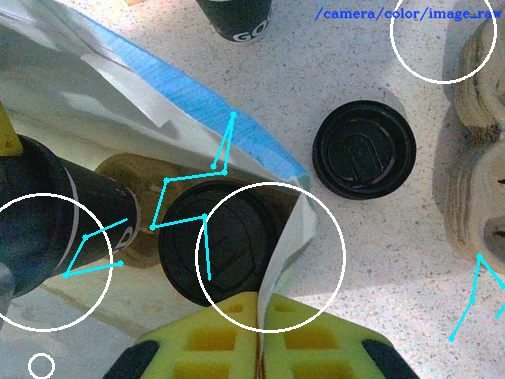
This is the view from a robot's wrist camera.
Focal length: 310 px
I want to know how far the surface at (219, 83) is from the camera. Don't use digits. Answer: thirty-four centimetres
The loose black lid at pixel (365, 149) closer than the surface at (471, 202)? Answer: no
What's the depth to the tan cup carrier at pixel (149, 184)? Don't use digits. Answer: twenty-nine centimetres
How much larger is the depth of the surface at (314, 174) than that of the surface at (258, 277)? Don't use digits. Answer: twelve centimetres
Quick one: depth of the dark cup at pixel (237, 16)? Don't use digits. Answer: twenty-eight centimetres
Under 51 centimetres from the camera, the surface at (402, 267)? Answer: yes
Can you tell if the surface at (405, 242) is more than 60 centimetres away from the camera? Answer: no
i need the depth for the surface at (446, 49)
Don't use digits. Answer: thirty-one centimetres
